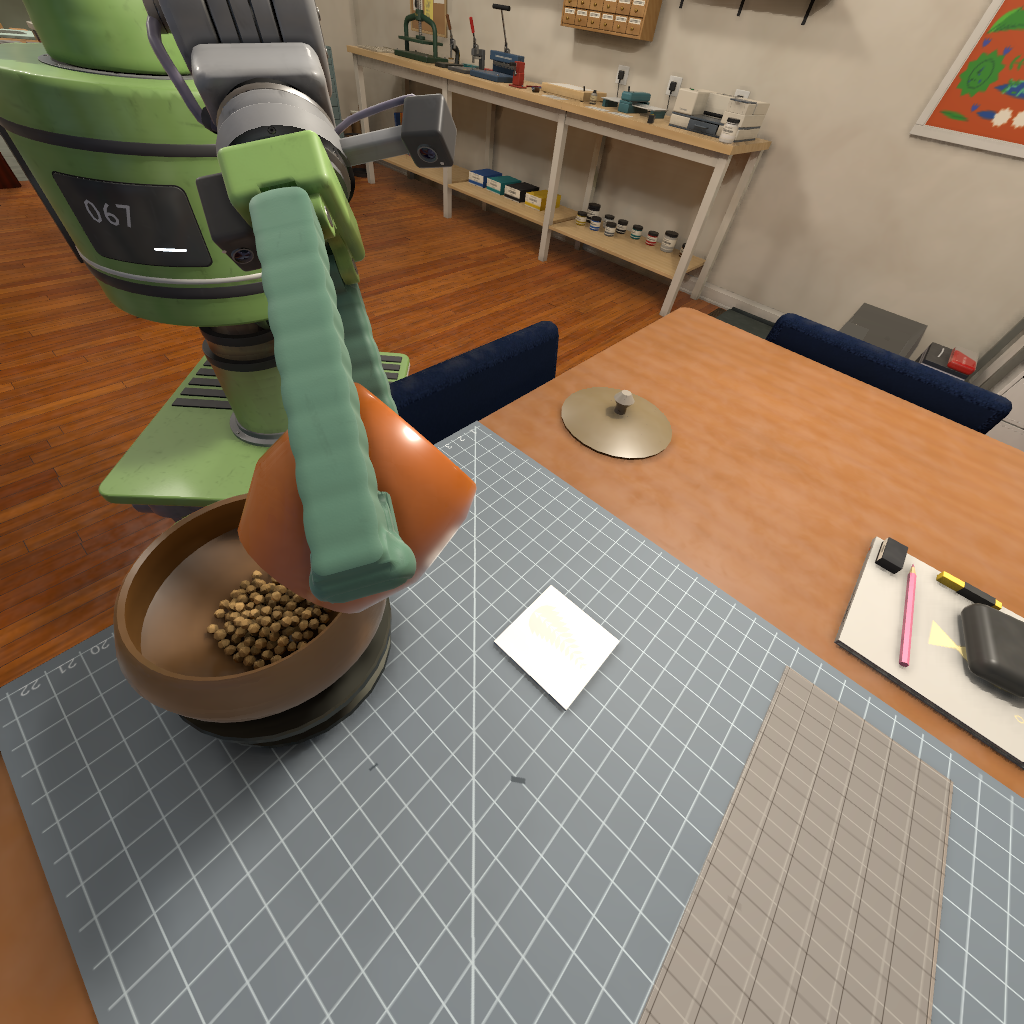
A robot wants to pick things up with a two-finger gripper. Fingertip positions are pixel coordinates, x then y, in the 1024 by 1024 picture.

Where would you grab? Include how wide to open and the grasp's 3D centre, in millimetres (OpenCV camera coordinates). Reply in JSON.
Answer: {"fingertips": [[870, 546], [907, 567]], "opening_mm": 47, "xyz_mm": [508, 60, 562]}

